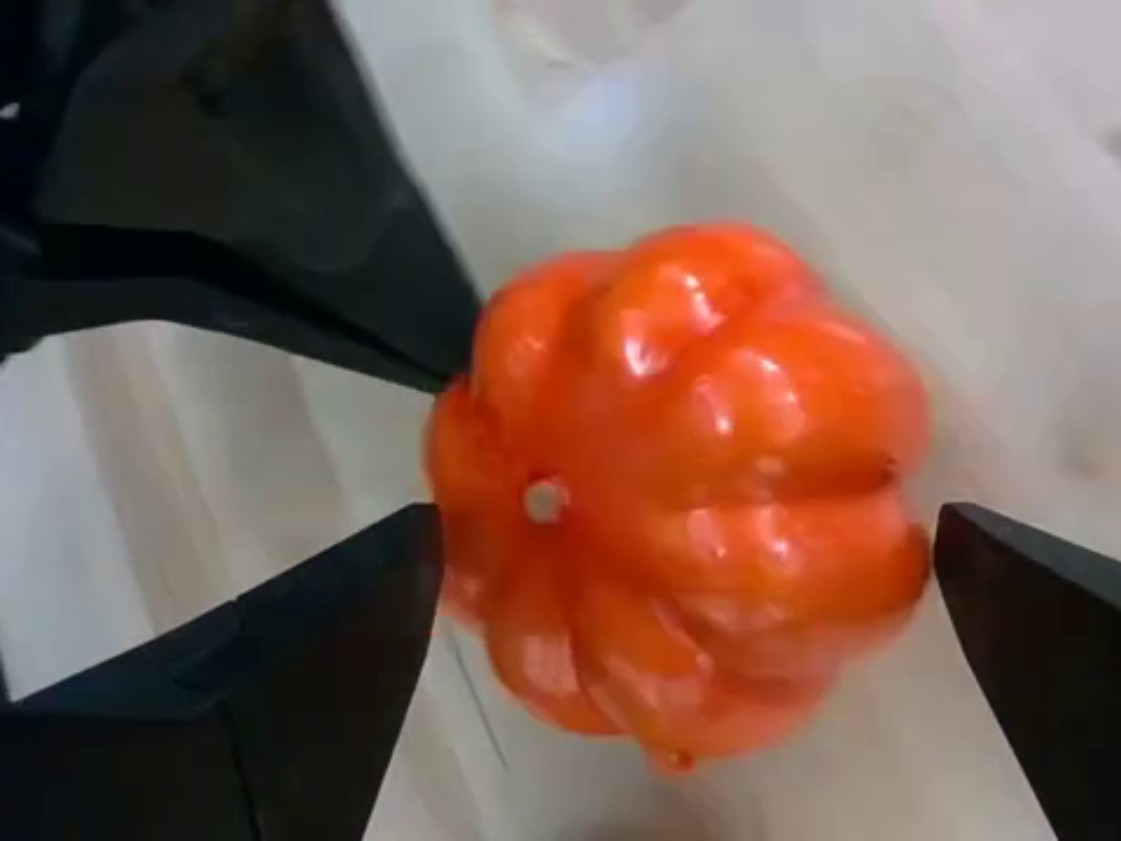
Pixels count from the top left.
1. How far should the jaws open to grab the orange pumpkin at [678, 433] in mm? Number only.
72
